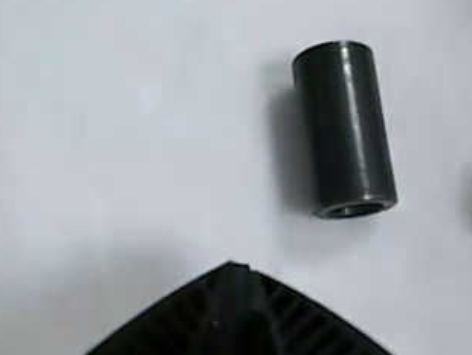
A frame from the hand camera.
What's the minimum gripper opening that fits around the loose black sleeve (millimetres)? 17
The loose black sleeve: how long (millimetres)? 40
